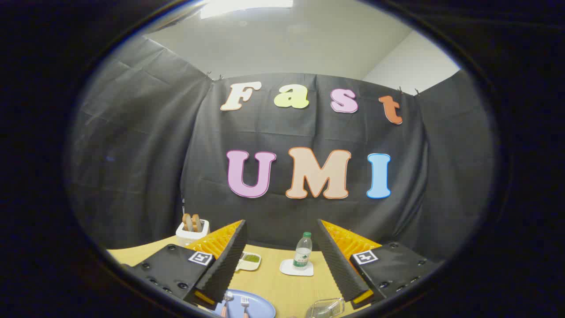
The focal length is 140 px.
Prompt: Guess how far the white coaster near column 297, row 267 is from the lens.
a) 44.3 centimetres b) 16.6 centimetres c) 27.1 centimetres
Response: a)

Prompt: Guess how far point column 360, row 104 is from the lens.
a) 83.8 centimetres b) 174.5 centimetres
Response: a)

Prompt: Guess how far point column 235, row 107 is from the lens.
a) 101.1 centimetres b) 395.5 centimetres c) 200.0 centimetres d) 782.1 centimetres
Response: a)

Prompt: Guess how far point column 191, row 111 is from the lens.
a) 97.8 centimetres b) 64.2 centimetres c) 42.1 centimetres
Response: a)

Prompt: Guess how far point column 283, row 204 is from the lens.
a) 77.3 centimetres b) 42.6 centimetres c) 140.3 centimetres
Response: a)

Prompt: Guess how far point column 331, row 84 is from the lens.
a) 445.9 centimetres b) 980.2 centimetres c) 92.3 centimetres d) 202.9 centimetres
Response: c)

